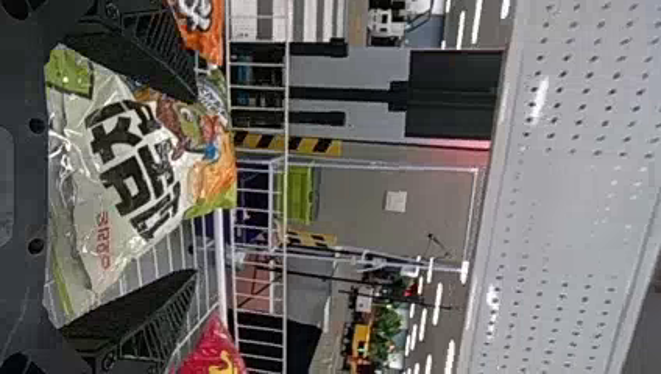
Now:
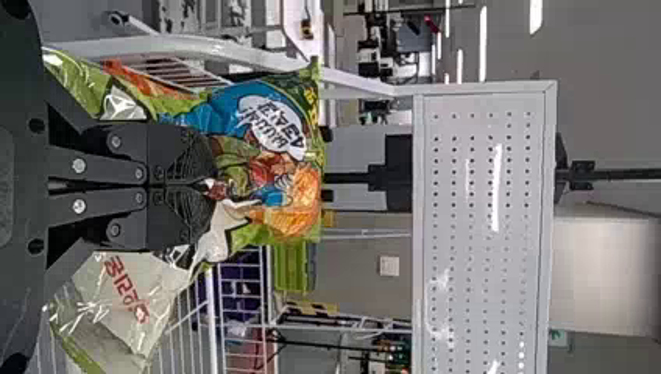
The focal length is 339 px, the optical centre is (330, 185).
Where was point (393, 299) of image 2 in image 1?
[396, 235]
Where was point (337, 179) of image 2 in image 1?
[353, 97]
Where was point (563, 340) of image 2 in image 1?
hidden
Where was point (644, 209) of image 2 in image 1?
out of view
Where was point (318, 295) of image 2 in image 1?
[318, 226]
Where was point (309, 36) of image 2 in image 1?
out of view
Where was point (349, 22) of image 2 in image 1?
out of view
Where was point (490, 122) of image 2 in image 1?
out of view
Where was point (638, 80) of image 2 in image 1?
out of view
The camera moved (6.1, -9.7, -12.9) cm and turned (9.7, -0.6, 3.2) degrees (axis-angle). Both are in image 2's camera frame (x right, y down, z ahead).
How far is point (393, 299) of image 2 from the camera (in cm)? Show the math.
In image 1: (396, 235)
Lens distortion: small
Corrected for the turn = (396, 235) rotated by (-9.7, 0.6, -3.2) degrees = (407, 292)
Disparity in x = 407 - 393 = 14 px
Pixels from centre = 407 - 330 = 77 px
Depth = (focal length * move right - pixels from centre * move ahead) / disparity = (339 * 6.1 - 77 * (-12.9)) / 14 = (2067.9 - (-993.3)) / 14 = 3061.2 / 14 = 218.7 cm
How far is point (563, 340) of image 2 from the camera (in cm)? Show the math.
In image 1: hidden, so can't triangulate
Estimated depth ≈ 290.0 cm
